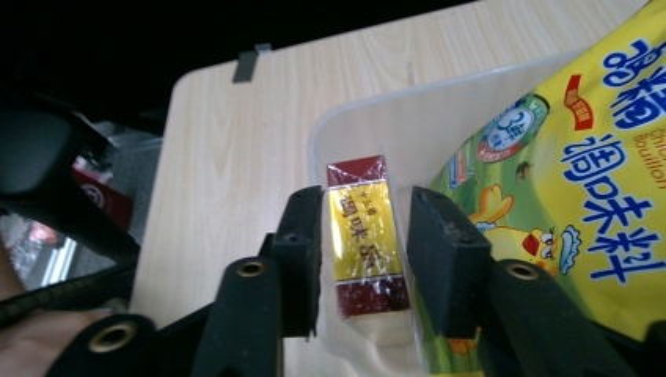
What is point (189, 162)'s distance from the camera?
32.4 centimetres

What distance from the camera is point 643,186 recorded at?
11.0cm

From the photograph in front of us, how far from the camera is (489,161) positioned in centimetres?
17.8

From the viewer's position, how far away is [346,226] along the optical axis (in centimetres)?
12.1

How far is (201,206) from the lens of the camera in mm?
297

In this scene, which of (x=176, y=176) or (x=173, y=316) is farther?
(x=176, y=176)

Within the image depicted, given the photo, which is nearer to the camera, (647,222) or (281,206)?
(647,222)

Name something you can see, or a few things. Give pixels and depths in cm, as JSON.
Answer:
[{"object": "yellow seasoning bag", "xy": [566, 189], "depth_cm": 13.1}]

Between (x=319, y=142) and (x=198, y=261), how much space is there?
15.1 centimetres

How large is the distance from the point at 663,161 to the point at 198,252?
0.915 ft

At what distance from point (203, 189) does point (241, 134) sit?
0.209 ft

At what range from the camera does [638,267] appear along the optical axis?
0.105 meters

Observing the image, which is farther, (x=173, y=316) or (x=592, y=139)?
(x=173, y=316)

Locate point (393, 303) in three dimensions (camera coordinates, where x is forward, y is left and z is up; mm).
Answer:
(106, -19, -36)

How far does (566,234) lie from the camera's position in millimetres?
127

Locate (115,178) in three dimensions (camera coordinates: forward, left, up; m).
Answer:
(1.247, 0.798, 0.038)

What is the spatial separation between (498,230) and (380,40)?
0.261m

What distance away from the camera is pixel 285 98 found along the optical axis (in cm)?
33.8
